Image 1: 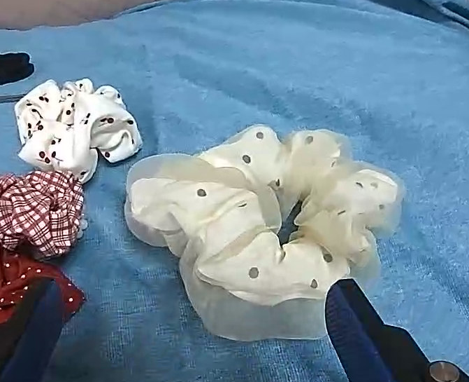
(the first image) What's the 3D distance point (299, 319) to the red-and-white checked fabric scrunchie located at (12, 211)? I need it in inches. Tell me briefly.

They're about 5.1 inches apart.

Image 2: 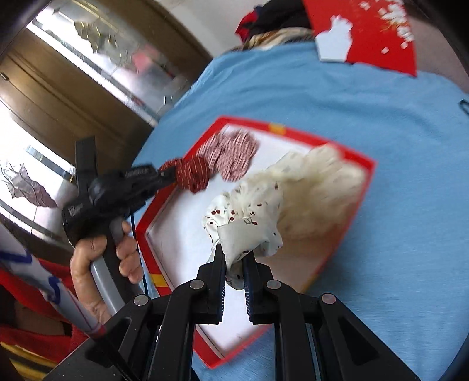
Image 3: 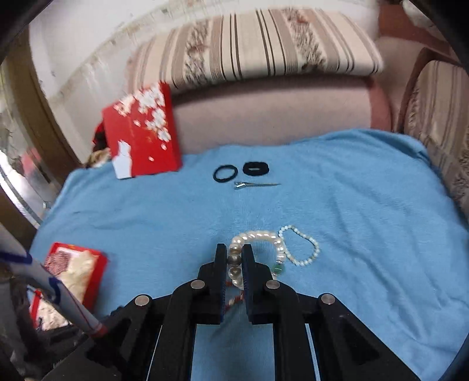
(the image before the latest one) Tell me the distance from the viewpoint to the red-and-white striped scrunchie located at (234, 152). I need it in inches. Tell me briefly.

Approximately 8.8 inches.

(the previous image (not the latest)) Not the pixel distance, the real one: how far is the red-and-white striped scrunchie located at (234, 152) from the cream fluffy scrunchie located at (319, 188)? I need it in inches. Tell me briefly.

It's about 4.7 inches.

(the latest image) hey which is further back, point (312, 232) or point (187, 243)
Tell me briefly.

Point (187, 243) is the farther one.

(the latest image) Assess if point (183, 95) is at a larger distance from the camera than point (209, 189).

yes

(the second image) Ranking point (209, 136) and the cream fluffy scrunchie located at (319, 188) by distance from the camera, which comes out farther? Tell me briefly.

The more distant is point (209, 136).

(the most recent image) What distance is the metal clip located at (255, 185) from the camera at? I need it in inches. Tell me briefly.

13.1 inches from the camera.

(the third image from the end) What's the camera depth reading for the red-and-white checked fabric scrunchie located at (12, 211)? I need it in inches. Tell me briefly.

The depth is 6.7 inches.

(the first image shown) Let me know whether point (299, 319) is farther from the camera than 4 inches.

yes

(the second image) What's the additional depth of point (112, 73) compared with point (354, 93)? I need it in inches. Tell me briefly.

Something like 15.2 inches.

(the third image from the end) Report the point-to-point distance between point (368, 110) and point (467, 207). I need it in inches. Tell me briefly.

Around 3.7 inches.

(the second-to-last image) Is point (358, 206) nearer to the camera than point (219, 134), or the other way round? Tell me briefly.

That would be point (358, 206).

